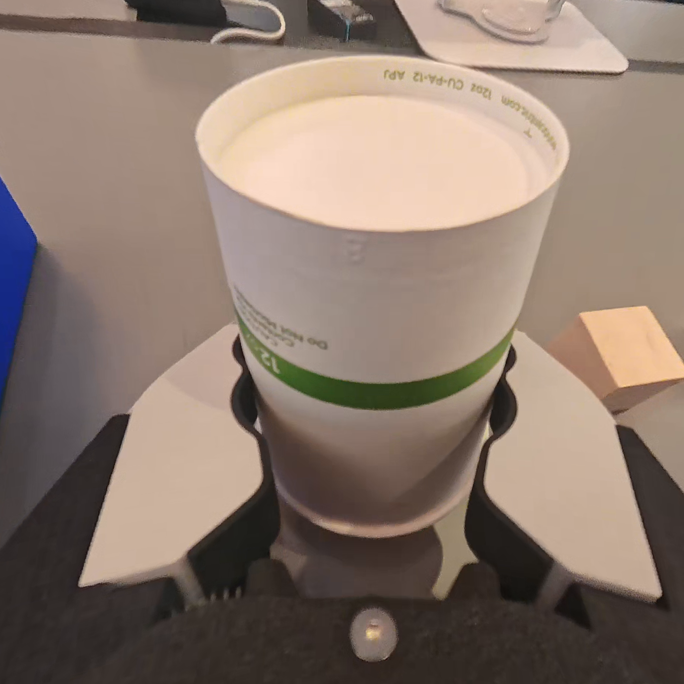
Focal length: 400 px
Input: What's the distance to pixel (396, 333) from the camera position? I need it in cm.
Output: 6.7 centimeters
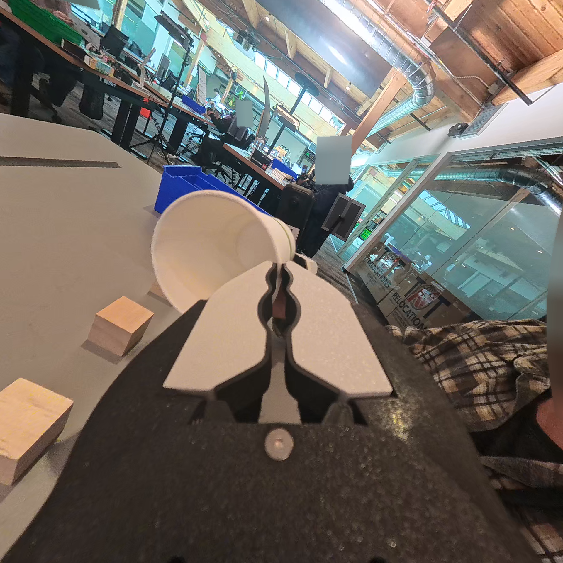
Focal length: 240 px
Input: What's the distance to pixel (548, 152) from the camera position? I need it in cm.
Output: 218.7 centimeters
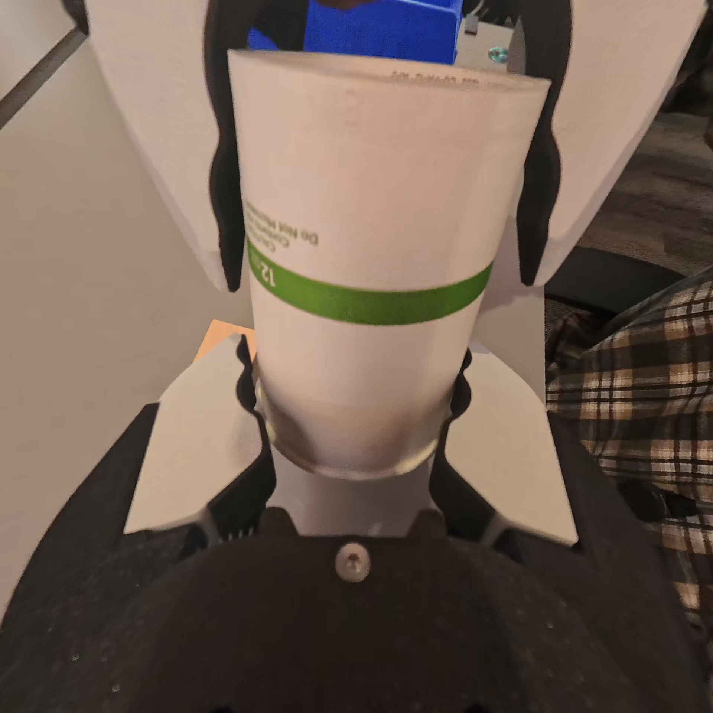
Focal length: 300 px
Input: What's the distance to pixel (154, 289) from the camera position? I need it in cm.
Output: 26.3 centimeters
